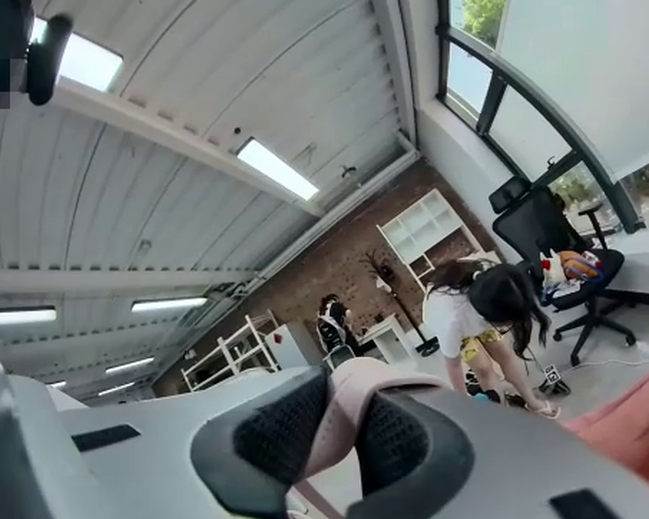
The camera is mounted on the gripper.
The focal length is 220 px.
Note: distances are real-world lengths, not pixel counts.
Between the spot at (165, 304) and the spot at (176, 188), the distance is 201 cm.
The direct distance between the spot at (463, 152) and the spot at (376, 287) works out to 254 cm.
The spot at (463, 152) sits 226 cm from the camera.
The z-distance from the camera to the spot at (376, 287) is 380 cm.
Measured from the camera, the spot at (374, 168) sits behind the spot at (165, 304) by 87 cm.
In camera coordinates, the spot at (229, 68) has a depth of 135 cm.
